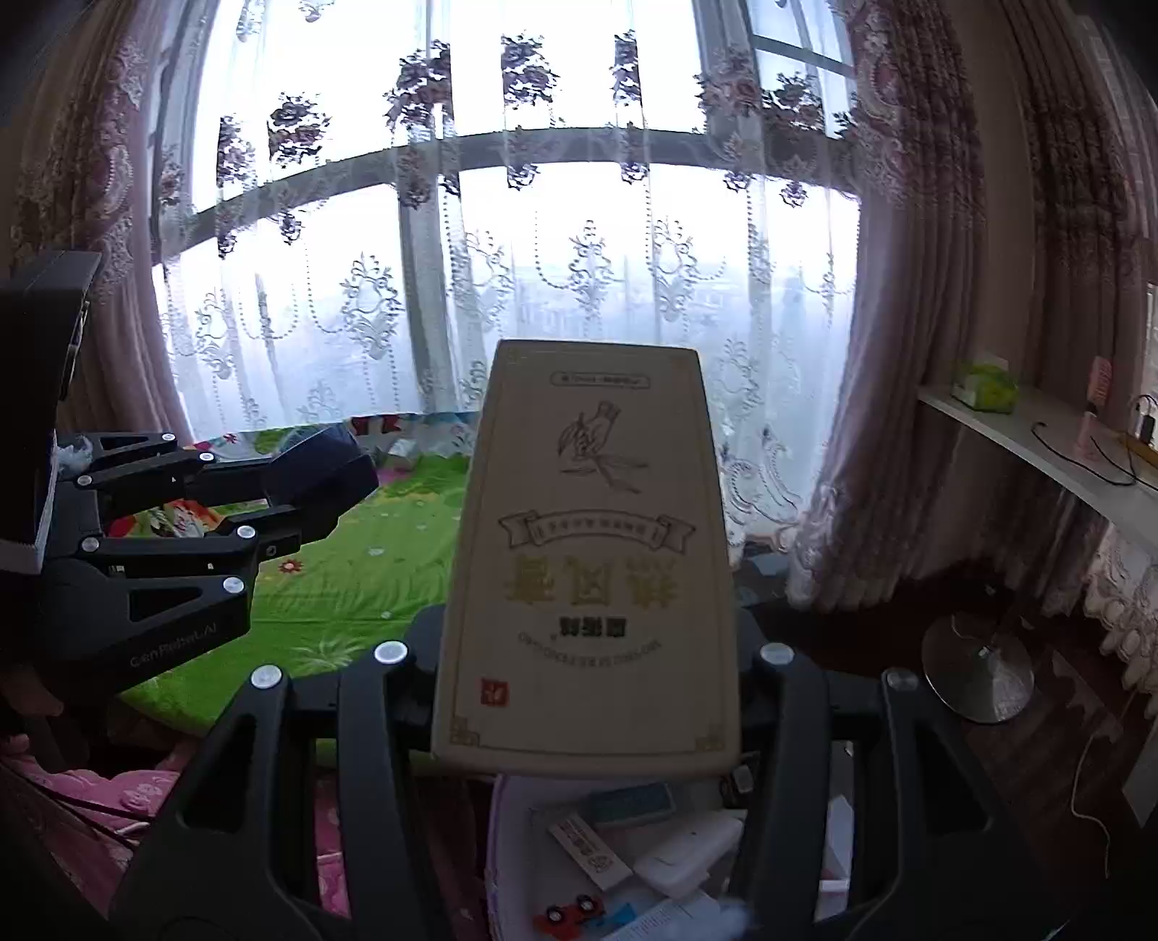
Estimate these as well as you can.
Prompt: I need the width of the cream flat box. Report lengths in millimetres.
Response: For the cream flat box, the width is 51 mm.

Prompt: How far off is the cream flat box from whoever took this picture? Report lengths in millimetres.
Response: Measured from the camera, the cream flat box is 79 mm away.

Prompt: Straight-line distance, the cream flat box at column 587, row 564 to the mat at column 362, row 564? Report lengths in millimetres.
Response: The Euclidean distance from the cream flat box to the mat measures 504 mm.

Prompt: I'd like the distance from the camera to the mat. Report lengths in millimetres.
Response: The camera's distance to the mat comes out to 484 mm.

